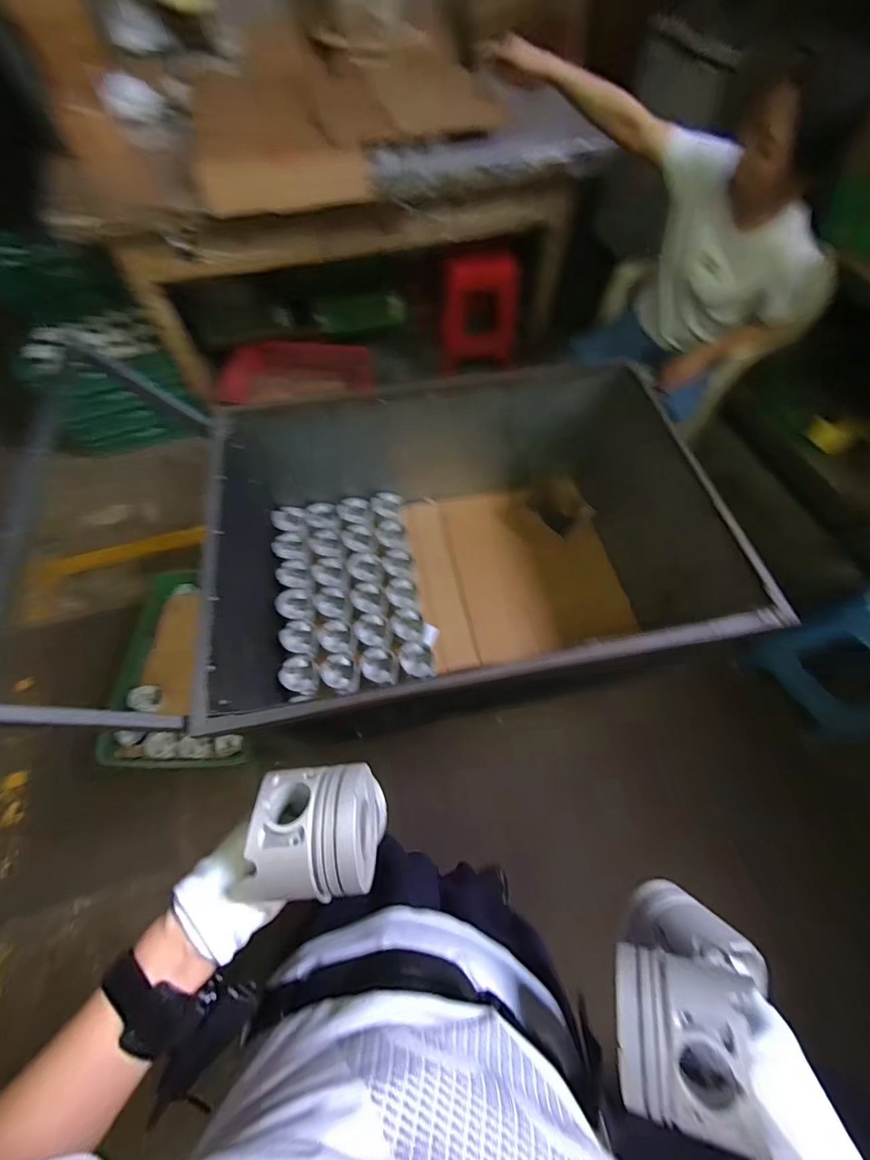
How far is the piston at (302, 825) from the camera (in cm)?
35.4
